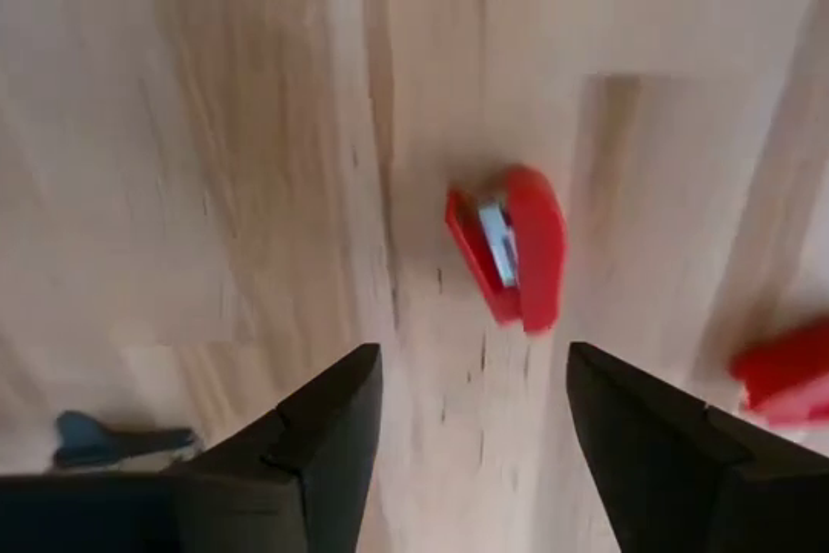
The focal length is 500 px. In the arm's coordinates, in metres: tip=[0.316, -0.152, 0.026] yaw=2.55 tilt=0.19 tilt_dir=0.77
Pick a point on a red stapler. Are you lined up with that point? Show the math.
Red stapler: pixel (510, 245)
Where the gripper would land: (477, 306)
Gap right in the image ≈ 0.007 m
Gap up in the image ≈ 0.019 m
Image right, in the arm's axes = (cos(yaw), sin(yaw)) = (cos(2.55), sin(2.55)) = (-0.830, 0.558)
Image up, in the arm's axes = (-sin(yaw), cos(yaw)) = (-0.558, -0.830)
Move = gap right · image right + gap up · image up = 0.007 · (-0.830, 0.558) + 0.019 · (-0.558, -0.830) = (-0.016, -0.012) m
Target = tip + move = (0.316, -0.152) + (-0.016, -0.012) = (0.300, -0.164) m
Distance to move = √((-0.016)² + (-0.012)²) = 0.02000 m
Lined up (within 0.02 m)? 0.02000 ≥ 0.02, so no
